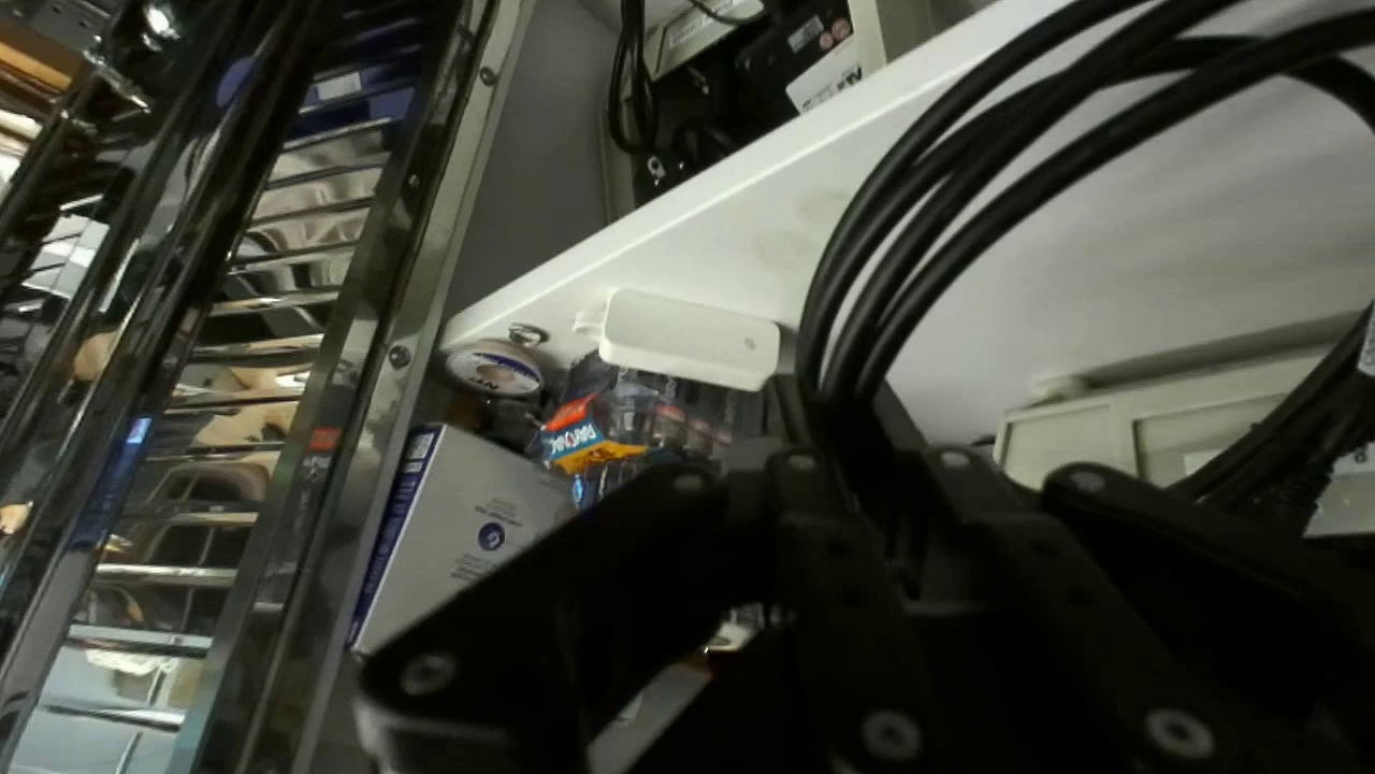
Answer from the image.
Q1. Let me know the length of the round-cornered white plastic block. Measure in millimeters.
A1. approx. 82 millimeters

Q2. Teleop here, how wide is the round-cornered white plastic block so I can set the jaws, in millimeters?
A2. approx. 31 millimeters

